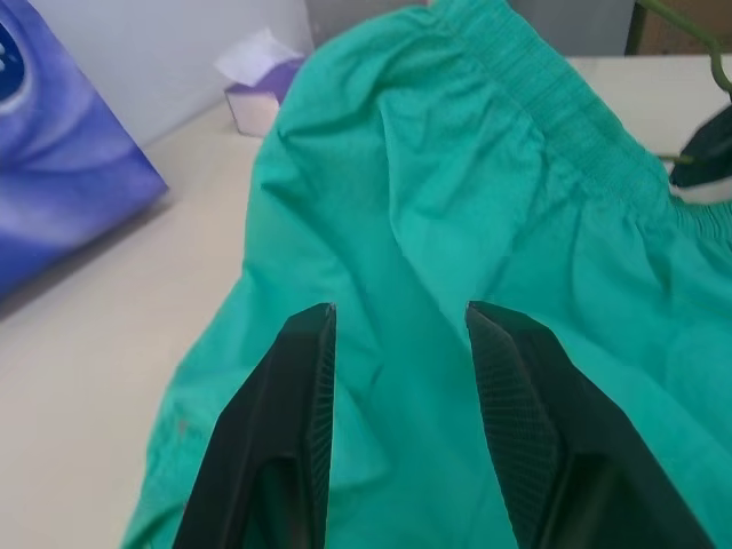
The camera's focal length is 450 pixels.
Given point (95, 285) and point (260, 378), return the one closer to the camera. -> Point (260, 378) is the nearer one.
how far between point (95, 285) and point (94, 122)
In centimetres, please. -> Estimated: 15.0cm.
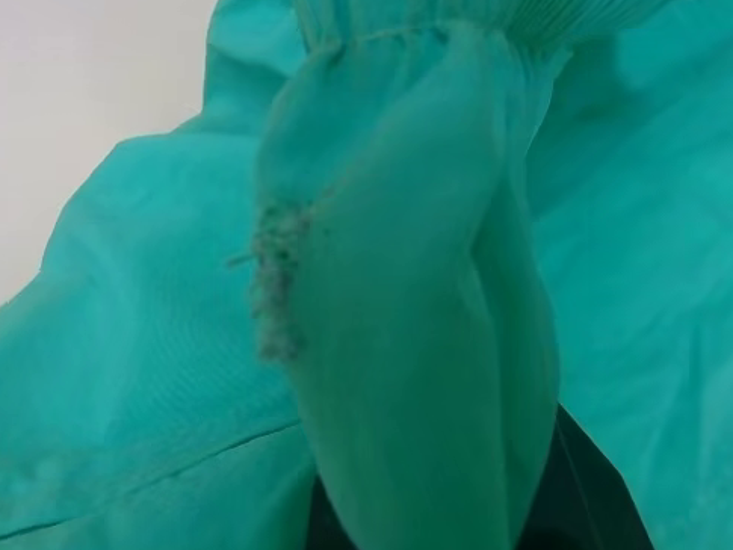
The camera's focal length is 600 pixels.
Given point (582, 478) and point (241, 446), return the one closer to the camera. -> Point (582, 478) is the nearer one.
how far between point (225, 402) and point (582, 478)
In centimetres, please. -> Estimated: 5.3cm.
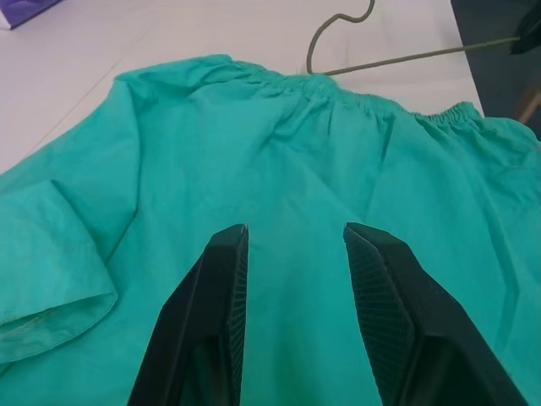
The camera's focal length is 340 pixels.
Given point (7, 220) and point (84, 134), return the one closer to the camera. -> Point (7, 220) is the nearer one.
how far between point (489, 271) and point (7, 220)
In centimetres, please. -> Estimated: 26.7cm.
